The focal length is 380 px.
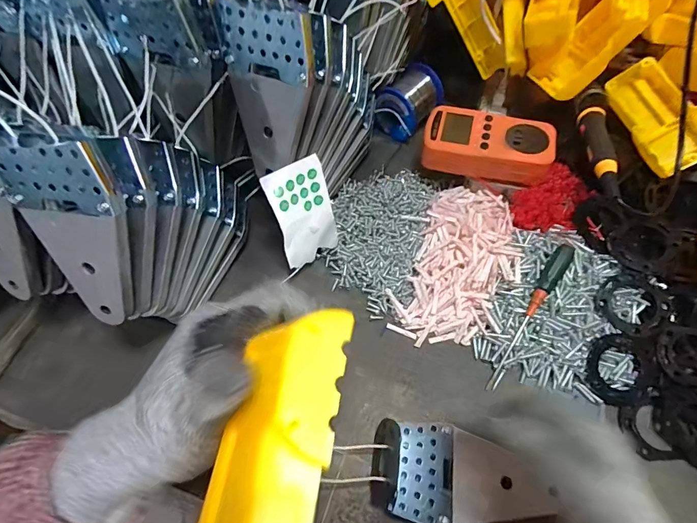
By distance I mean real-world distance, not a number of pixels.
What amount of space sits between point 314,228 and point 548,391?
25.7 cm

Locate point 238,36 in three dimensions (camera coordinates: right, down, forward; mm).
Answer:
(-78, -161, 282)

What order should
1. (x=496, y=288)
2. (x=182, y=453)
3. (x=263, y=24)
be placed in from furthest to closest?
(x=496, y=288) > (x=263, y=24) > (x=182, y=453)

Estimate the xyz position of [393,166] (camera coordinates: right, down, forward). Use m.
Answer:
(0.055, -0.113, 0.455)

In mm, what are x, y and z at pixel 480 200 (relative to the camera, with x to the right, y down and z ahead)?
(141, -64, 403)

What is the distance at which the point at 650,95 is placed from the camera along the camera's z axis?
1.241 ft

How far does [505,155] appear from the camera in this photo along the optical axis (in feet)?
1.227

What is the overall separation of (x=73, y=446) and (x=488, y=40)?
1.656 feet

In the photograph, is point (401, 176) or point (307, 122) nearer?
point (307, 122)

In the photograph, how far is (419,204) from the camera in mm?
402

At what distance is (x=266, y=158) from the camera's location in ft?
1.090

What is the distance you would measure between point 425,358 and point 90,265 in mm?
273

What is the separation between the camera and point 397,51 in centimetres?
44.4

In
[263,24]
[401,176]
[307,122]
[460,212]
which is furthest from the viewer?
[401,176]

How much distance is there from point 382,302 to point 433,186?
0.155 meters

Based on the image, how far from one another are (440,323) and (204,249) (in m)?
0.225

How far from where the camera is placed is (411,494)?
0.856 feet

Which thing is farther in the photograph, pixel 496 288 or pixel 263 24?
pixel 496 288

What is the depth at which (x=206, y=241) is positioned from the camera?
340 mm

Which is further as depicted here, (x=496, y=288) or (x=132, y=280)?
(x=496, y=288)

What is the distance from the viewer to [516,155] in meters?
0.373

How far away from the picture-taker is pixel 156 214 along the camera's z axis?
276mm

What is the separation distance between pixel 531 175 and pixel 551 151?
3.0 centimetres
